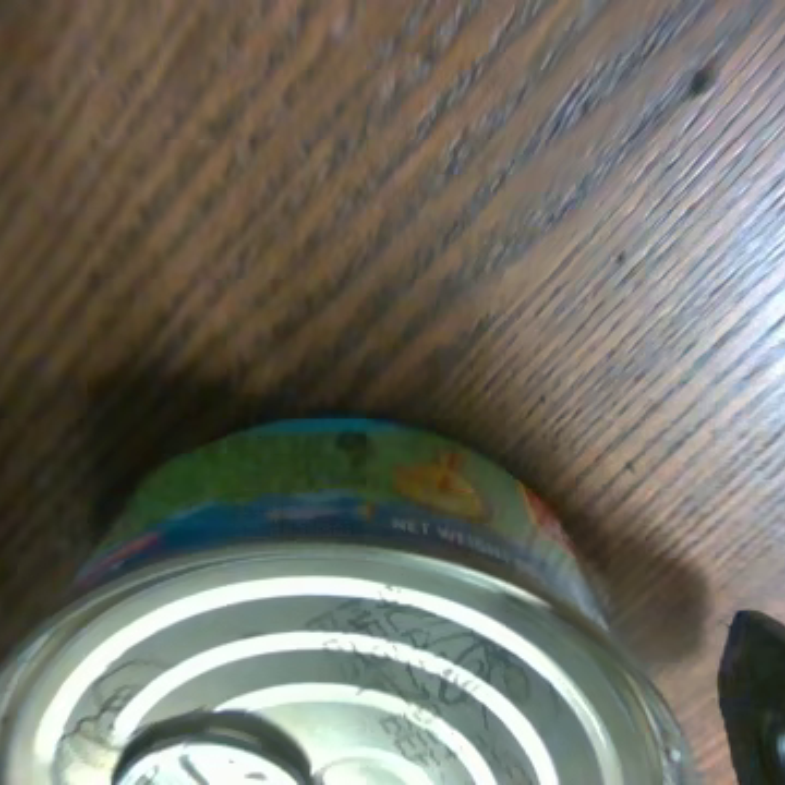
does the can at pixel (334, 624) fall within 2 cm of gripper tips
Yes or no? no
